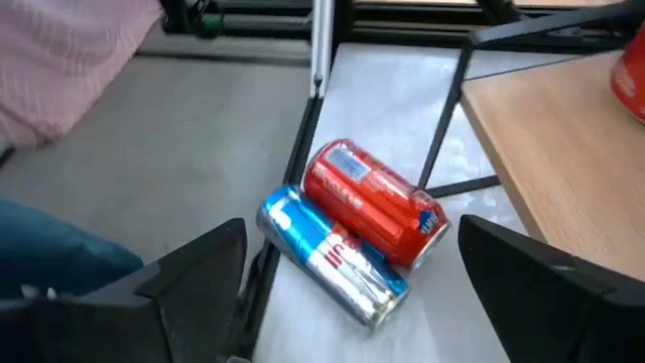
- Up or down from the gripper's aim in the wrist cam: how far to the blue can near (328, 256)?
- Down: 3 in
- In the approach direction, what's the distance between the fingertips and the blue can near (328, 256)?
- Around 5 in
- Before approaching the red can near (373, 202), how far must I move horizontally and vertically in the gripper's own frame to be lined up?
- Right: 1 in / down: 2 in
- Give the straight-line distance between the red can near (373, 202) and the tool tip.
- Around 6 in
